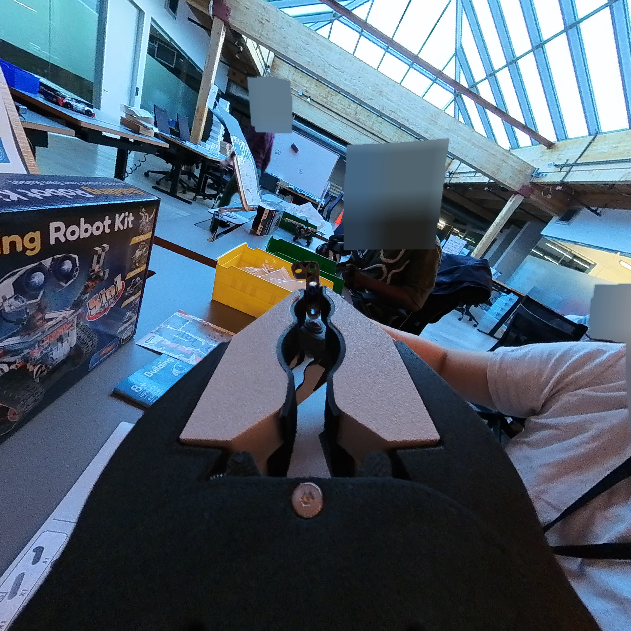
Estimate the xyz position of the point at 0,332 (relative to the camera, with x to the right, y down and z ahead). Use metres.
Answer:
(-0.234, 0.012, 0.197)

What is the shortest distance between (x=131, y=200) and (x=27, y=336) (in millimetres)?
161

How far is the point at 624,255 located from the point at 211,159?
23.858 feet

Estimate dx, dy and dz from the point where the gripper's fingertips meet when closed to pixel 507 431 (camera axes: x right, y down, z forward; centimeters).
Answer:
(138.4, 84.5, 175.1)

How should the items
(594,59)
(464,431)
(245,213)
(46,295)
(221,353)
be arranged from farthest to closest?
(594,59) → (245,213) → (46,295) → (221,353) → (464,431)

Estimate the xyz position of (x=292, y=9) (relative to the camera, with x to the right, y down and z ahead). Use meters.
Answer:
(-0.435, -5.676, 4.903)

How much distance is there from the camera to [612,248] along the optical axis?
15.595ft

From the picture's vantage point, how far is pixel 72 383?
313mm

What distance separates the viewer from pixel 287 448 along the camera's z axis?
36.0 centimetres

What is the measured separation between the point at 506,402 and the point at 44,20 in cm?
628.4

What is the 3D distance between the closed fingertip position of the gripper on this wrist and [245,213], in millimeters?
1661

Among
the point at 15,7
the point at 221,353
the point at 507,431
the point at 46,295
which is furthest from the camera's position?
the point at 15,7

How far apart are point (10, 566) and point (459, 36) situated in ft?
25.104

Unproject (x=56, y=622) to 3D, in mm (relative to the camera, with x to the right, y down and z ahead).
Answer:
(-37, 44, 38)

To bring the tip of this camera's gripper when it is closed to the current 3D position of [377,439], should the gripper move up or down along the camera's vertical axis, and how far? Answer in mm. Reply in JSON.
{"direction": "down", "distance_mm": 45}

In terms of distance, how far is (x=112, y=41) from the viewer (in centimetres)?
439.1

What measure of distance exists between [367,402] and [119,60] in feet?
24.029

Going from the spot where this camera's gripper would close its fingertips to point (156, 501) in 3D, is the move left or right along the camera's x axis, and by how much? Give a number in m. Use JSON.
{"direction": "left", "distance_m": 0.031}

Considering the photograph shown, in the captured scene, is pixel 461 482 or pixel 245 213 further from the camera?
pixel 245 213

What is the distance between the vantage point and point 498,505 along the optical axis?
5.2 centimetres

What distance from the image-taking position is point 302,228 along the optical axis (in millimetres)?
1553

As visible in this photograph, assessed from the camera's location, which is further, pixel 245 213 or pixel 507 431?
pixel 507 431

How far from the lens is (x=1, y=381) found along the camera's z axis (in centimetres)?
21.5

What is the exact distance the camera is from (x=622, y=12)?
3640 mm

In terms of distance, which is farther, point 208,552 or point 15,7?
point 15,7

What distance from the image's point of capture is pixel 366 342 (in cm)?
9.5

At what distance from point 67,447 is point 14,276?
17.9 cm
